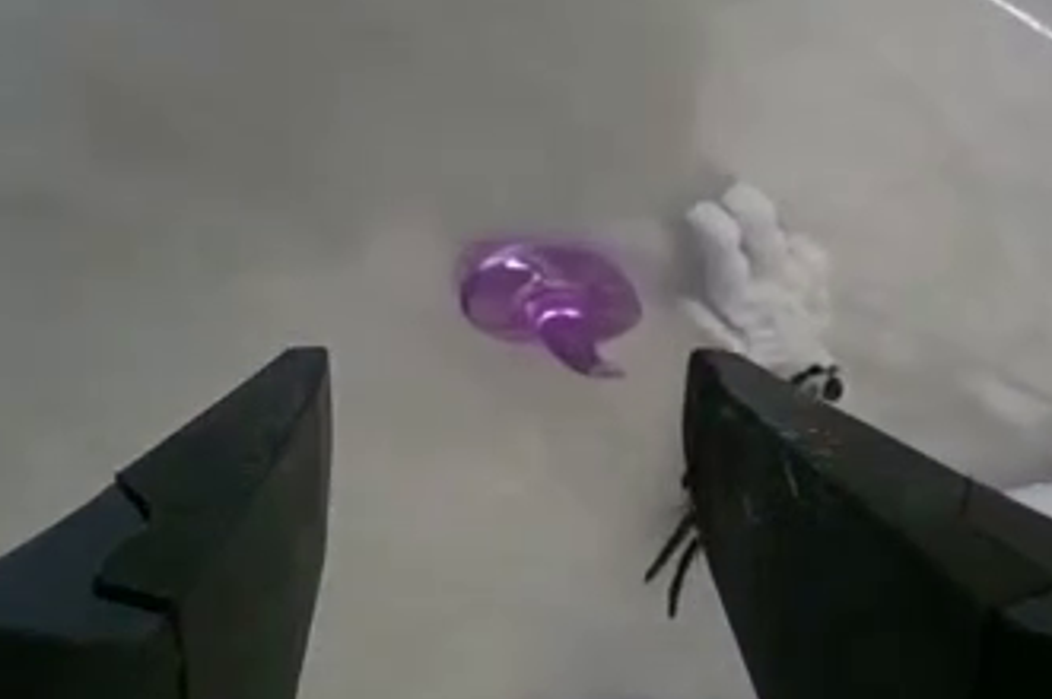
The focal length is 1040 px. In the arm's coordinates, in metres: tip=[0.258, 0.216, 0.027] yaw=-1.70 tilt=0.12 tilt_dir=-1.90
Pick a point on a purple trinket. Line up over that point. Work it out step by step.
Purple trinket: at (545, 297)
Going straight down, the gripper lands at: (491, 290)
Offset right in the image ≈ 0.007 m
Offset up in the image ≈ 0.000 m
Image right, in the arm's axes = (cos(yaw), sin(yaw)) = (cos(-1.70), sin(-1.70)) = (-0.129, -0.992)
Image up, in the arm's axes = (-sin(yaw), cos(yaw)) = (0.992, -0.129)
Move = offset right * image right + offset up * image up = 0.007 * (-0.129, -0.992) + 0.000 * (0.992, -0.129) = (-0.001, -0.007) m
New position = tip + move = (0.258, 0.216) + (-0.001, -0.007) = (0.257, 0.209) m
Length of the move = sqrt((-0.001)^2 + (-0.007)^2) = 0.007 m
Lined up already (within 0.02 m)? 0.007 < 0.02, so yes
